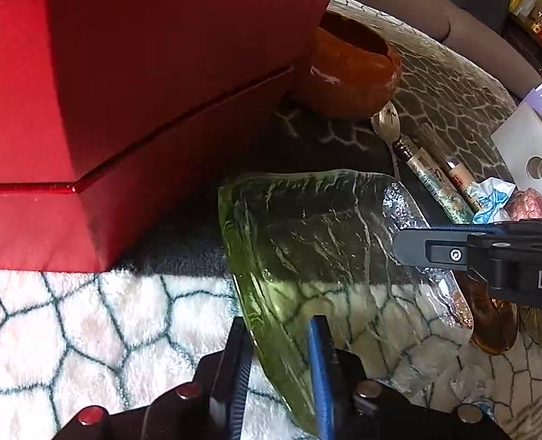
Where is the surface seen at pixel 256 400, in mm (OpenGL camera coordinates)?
(-6, -67, -110)

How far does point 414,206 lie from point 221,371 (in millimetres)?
143

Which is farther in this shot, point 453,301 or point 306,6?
point 453,301

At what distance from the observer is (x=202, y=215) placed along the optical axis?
14.6 cm

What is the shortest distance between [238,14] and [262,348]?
0.112 m

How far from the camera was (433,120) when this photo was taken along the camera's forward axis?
0.900ft

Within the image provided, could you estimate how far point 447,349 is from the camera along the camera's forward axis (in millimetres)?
148

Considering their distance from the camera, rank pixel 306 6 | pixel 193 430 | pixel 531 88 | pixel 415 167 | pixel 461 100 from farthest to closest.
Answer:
pixel 531 88, pixel 461 100, pixel 415 167, pixel 306 6, pixel 193 430

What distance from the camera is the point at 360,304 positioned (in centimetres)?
14.6

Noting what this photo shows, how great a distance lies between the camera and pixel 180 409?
67 mm

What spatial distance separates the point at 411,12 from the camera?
797 millimetres

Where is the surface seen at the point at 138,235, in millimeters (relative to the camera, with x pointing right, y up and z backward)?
(-54, -6, -126)

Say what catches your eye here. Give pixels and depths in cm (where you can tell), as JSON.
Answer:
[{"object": "orange ceramic ashtray", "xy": [347, 67], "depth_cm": 17.0}, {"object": "ribbed green glass dish", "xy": [314, 249]}, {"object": "red box", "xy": [69, 72], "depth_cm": 4.9}]

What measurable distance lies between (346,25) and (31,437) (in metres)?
0.283

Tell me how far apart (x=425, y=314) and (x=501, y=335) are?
0.055 m

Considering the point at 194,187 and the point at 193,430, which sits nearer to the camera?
the point at 193,430

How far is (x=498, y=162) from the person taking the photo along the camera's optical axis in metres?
0.288

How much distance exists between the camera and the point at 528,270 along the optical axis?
0.089m
